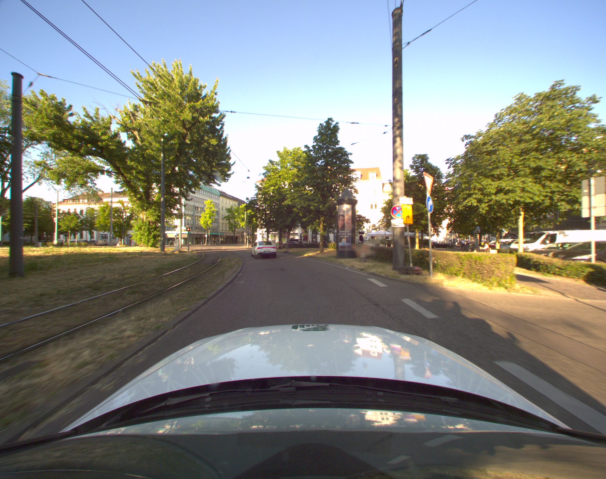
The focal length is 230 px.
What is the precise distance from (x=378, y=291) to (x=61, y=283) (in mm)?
9782

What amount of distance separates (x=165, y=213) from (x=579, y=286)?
29.7m

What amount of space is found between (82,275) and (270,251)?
11.3 metres

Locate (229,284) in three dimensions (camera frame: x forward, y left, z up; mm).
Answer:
(8316, 2832, -1680)

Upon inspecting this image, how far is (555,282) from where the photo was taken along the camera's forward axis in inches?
289

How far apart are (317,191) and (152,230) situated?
787 inches

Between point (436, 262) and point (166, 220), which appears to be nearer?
point (436, 262)

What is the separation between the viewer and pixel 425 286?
6856 millimetres

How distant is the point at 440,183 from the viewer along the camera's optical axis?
21.2m

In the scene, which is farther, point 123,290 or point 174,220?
point 174,220

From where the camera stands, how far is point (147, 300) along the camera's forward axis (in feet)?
19.3

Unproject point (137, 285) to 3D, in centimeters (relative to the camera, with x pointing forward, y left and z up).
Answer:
(791, 593, -162)

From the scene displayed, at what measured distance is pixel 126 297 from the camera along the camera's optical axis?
6.14m

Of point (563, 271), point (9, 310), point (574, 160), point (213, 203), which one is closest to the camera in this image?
point (9, 310)

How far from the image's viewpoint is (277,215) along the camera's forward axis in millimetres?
31609

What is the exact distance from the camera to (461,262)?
766 centimetres

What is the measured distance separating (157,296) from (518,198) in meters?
15.0

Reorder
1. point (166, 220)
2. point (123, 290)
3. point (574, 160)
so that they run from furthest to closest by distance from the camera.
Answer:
point (166, 220), point (574, 160), point (123, 290)

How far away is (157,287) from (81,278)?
3103 millimetres

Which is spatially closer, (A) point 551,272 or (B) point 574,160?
(A) point 551,272

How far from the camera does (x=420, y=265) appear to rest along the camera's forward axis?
10421 mm

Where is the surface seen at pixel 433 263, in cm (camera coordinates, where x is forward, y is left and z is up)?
(942, -525, -105)

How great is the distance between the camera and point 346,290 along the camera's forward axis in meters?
6.84
